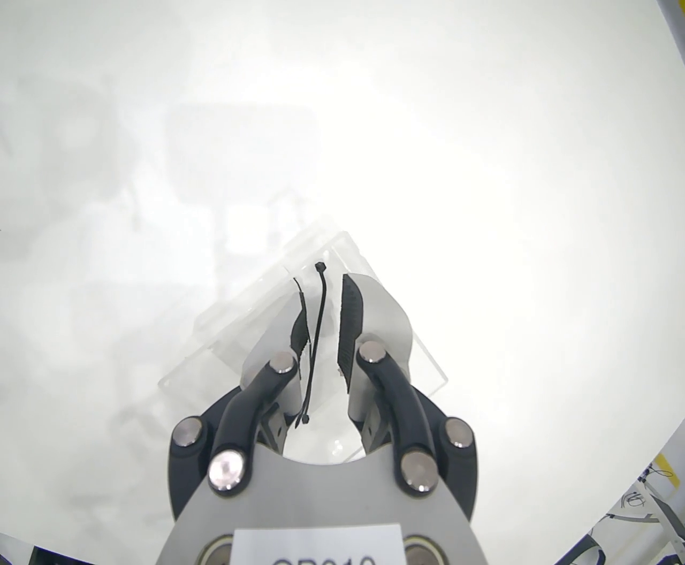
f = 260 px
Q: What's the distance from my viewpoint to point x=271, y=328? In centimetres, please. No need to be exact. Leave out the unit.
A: 10
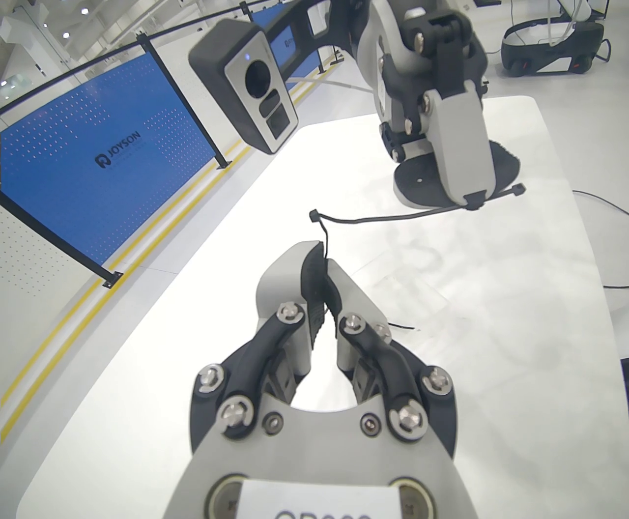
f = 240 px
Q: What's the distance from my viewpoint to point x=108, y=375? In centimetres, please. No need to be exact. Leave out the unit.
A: 33
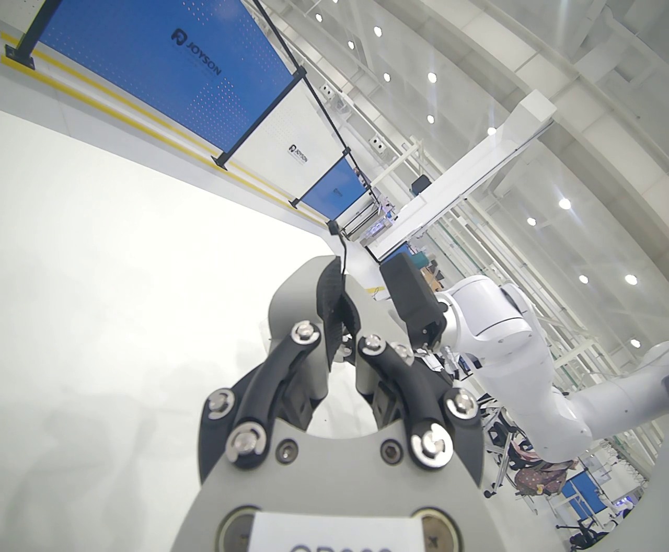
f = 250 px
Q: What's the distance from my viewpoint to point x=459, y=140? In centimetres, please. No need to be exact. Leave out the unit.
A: 523
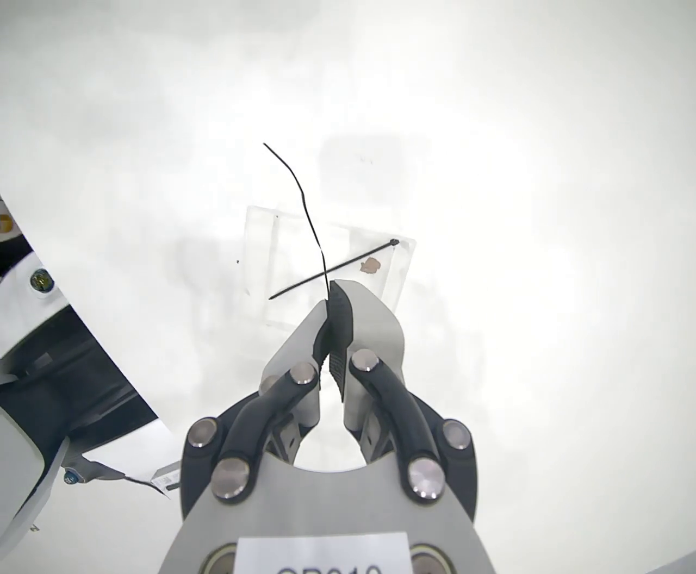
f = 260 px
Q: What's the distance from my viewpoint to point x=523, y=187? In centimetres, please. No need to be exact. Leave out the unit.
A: 16
